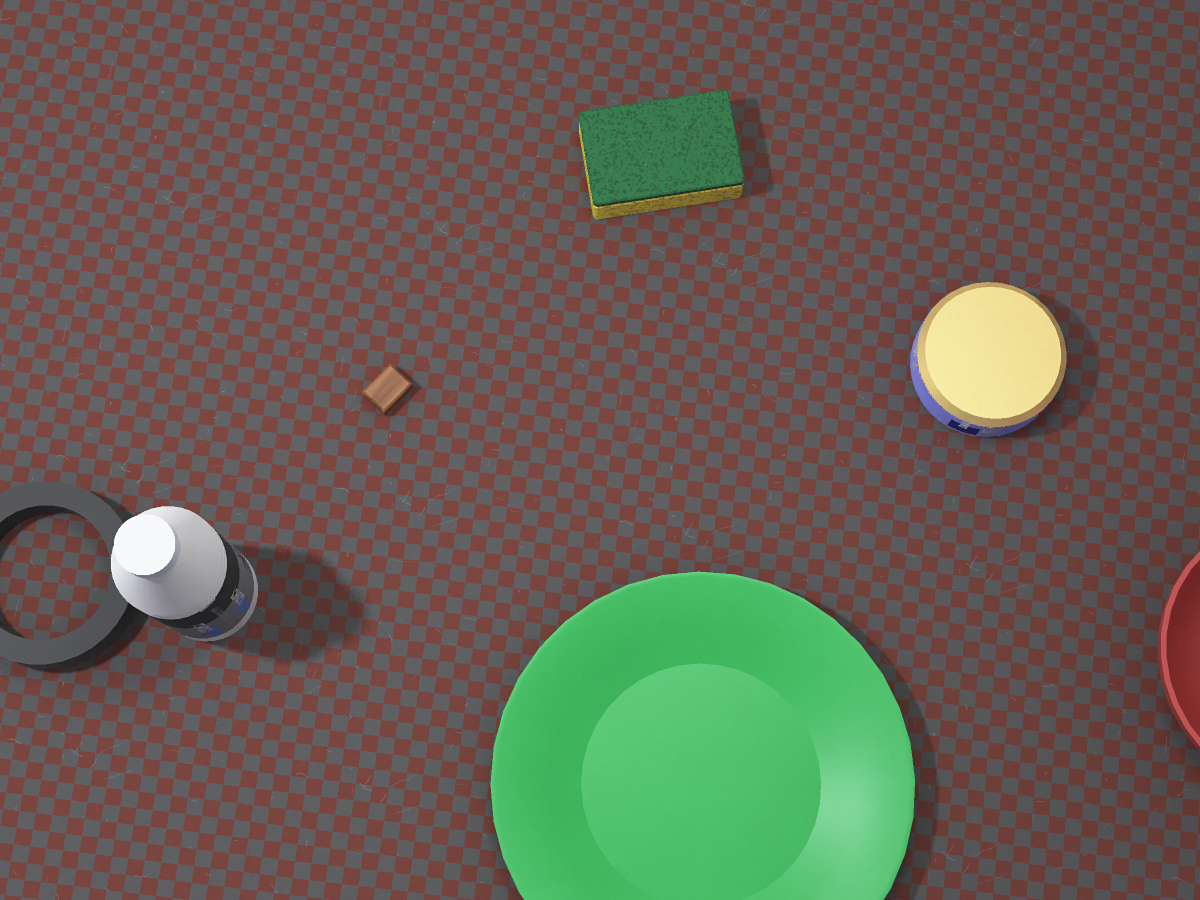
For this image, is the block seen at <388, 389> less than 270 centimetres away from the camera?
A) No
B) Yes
B

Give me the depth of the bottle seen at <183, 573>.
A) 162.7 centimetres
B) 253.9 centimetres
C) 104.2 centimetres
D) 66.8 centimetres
C

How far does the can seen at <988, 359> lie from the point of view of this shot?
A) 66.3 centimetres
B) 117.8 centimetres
B

